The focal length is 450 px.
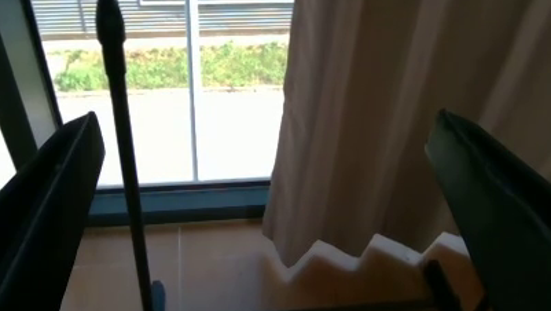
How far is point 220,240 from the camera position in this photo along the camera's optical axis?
4.443 feet

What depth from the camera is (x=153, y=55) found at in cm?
112.4

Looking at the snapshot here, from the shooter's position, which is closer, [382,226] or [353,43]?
[353,43]

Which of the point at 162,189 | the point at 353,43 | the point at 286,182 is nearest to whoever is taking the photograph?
the point at 353,43

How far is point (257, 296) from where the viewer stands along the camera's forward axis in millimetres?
1220

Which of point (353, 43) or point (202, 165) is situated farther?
point (202, 165)

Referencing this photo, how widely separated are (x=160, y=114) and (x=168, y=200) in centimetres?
27.7

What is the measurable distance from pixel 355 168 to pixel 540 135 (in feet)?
1.468

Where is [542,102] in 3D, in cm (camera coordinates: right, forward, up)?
(61.1, 107.7, 12.3)

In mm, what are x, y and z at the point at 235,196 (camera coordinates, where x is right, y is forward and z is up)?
(-126, 1386, -125)

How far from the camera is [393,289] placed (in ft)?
4.198

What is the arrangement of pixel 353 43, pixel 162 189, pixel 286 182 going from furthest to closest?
1. pixel 162 189
2. pixel 286 182
3. pixel 353 43

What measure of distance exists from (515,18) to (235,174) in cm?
84.1

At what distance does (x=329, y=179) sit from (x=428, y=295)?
1.485 ft

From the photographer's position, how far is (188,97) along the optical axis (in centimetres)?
121.1

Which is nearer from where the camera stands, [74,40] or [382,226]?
[74,40]

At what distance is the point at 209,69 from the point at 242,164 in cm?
34.0

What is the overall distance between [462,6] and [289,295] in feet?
2.693

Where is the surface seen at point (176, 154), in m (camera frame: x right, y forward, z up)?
(-0.298, 1.321, 0.002)

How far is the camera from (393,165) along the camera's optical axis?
3.616 feet

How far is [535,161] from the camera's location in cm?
115.9

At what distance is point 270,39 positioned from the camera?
1145 mm

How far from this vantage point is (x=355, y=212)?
1196 mm
